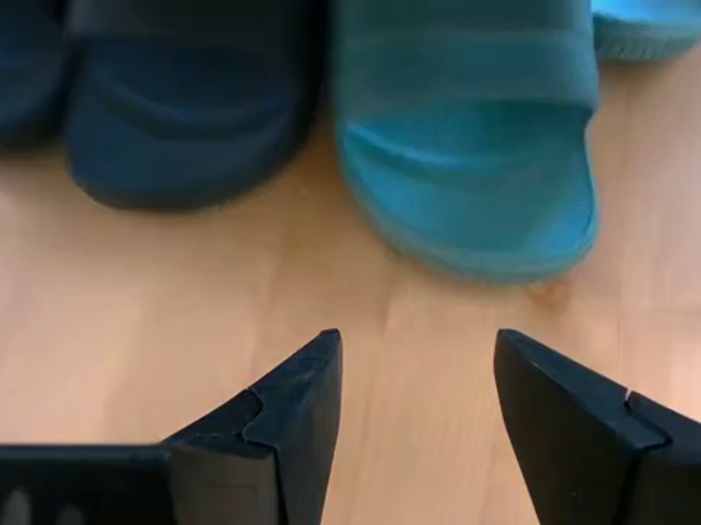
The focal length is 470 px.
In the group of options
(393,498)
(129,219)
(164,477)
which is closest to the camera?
(164,477)

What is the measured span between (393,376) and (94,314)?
0.12m

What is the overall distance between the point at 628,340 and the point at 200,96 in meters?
0.19

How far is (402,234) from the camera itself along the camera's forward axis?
0.581ft

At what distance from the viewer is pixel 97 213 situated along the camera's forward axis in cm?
19.7

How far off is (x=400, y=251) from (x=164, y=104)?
109mm

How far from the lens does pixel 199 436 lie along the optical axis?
0.06 metres

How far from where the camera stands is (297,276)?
18.9 cm

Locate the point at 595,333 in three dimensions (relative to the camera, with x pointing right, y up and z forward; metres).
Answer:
(0.096, -0.028, 0.182)

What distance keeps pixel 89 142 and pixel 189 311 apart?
0.247ft

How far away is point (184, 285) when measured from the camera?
0.19 meters

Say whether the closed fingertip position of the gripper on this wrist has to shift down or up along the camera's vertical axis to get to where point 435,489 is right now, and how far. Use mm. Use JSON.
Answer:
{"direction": "down", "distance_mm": 60}

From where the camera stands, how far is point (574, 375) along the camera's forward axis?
7.6cm

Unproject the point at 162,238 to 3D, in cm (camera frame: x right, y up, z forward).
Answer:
(-7.6, 1.0, 19.3)

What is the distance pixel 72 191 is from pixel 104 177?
3.1cm

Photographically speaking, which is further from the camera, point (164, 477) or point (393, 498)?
point (393, 498)

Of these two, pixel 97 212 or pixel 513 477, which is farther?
pixel 97 212

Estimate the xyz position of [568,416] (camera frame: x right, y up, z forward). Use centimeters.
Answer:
(3.1, -2.2, 6.6)

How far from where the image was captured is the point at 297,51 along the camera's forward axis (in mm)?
189

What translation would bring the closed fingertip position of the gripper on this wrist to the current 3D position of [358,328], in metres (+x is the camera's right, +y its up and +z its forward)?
(-0.010, -0.006, 0.074)

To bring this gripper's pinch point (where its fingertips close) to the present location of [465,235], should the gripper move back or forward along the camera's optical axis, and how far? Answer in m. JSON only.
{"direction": "forward", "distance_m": 0.064}

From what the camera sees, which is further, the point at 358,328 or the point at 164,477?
the point at 358,328

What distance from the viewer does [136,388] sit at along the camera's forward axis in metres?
0.17

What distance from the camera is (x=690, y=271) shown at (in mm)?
189

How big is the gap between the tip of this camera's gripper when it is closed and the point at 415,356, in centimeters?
7.3

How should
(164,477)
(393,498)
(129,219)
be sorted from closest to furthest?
(164,477), (393,498), (129,219)

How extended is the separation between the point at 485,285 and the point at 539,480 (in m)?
0.12
